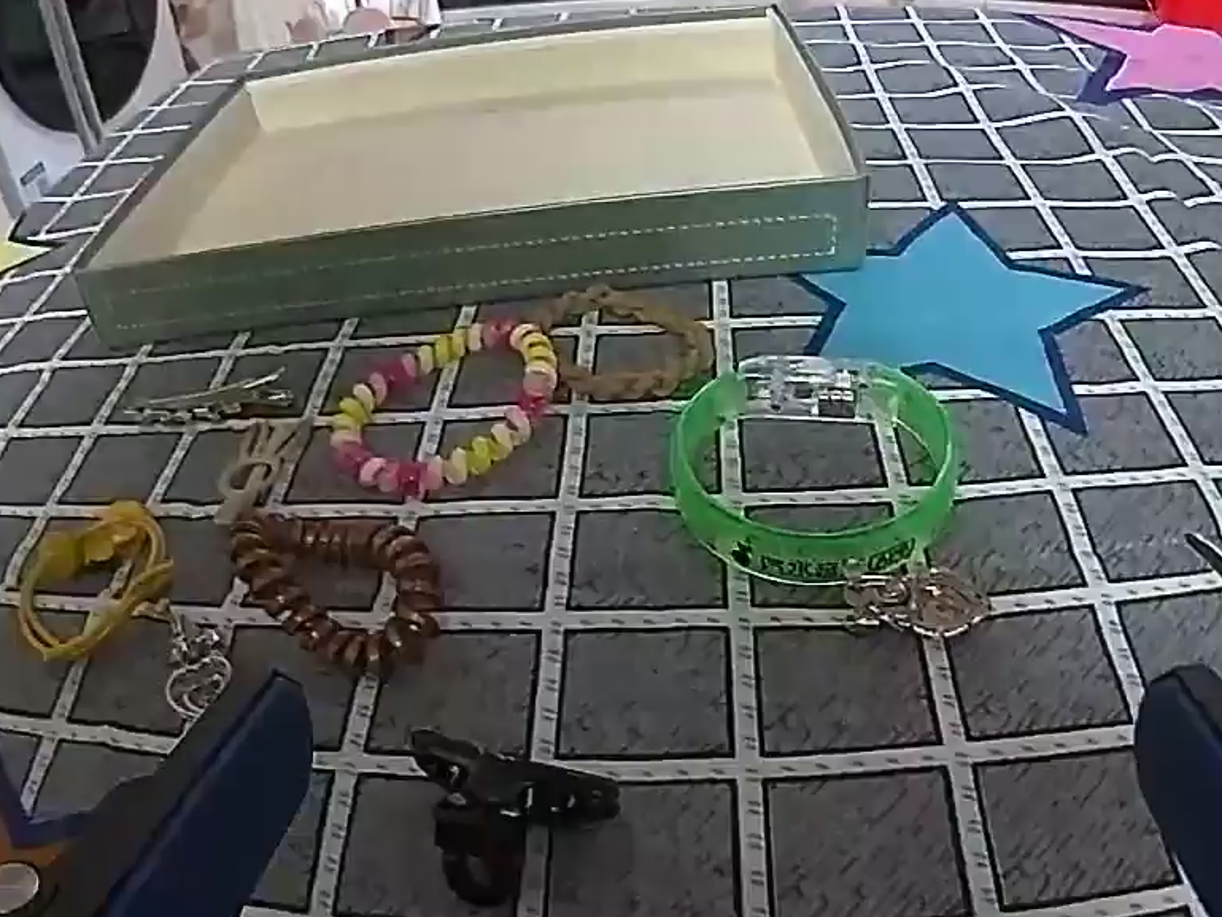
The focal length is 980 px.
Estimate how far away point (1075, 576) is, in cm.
22.4
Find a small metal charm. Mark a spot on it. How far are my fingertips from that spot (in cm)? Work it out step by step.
Where the fingertips would meet: pixel (727, 667), depth ≈ 12.9 cm
Small metal charm: pixel (917, 601), depth ≈ 21.9 cm
Ahead = object depth - fingertip depth = 21.9 - 12.9 = 9.0 cm
Right of the fingertips ≈ 4.5 cm
Down from the fingertips ≈ 1.0 cm
Distance = √(ahead² + right² + down²) = √(9.0² + 4.5² + 1.0²) = 10.1 cm
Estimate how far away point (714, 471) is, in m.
0.259
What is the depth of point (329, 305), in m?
0.324
